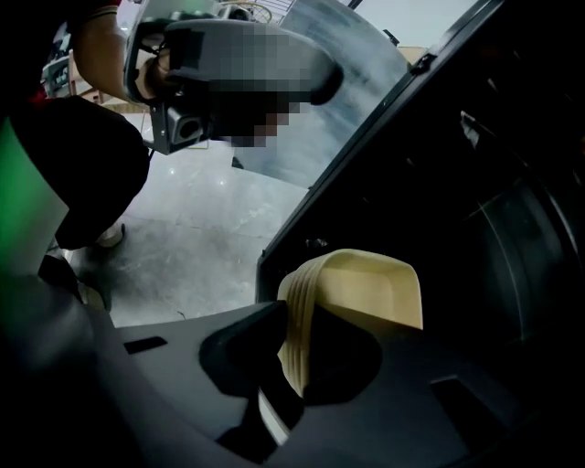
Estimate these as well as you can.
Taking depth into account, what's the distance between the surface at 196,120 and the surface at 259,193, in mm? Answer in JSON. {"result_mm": 538}
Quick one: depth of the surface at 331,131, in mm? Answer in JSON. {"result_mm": 519}
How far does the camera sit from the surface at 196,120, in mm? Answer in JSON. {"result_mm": 86}
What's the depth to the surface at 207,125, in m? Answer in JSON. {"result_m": 0.101}
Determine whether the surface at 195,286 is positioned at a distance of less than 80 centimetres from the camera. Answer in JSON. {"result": true}
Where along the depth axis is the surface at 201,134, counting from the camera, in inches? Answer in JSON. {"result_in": 4.2}
